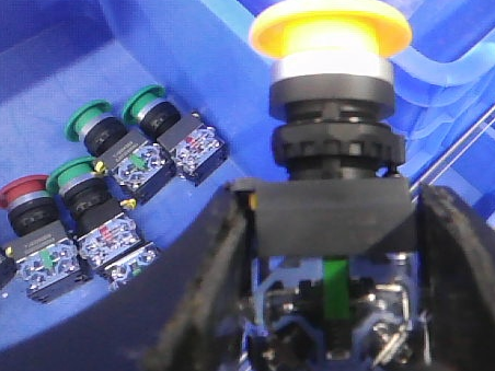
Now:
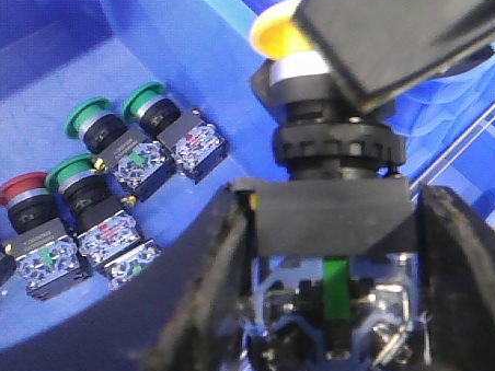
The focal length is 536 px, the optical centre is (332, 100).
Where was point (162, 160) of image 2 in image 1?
[162, 163]
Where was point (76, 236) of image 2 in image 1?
[76, 239]
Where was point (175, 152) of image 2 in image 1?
[175, 155]
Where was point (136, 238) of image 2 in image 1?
[136, 240]
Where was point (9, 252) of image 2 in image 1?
[9, 254]
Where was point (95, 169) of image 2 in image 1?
[96, 171]
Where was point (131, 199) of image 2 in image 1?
[132, 202]
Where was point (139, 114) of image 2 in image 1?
[139, 117]
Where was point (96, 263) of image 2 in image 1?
[97, 265]
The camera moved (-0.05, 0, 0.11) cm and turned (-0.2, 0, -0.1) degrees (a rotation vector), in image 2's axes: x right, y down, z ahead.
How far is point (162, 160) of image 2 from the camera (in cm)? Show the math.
Match in image 1: (162, 163)
Lens distortion: small
Without the rotation = (162, 163) rotated by (0.2, 0, 0.1) degrees = (162, 161)
Shift in y = 161 - 160 = 1 px, too small to triangulate
Estimated depth ≈ 38.1 cm
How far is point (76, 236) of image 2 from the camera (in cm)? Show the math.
Match in image 1: (76, 239)
Lens distortion: small
Without the rotation = (76, 239) rotated by (0.2, 0, 0.1) degrees = (76, 237)
Shift in y = 237 - 236 = 1 px, too small to triangulate
Estimated depth ≈ 35.0 cm
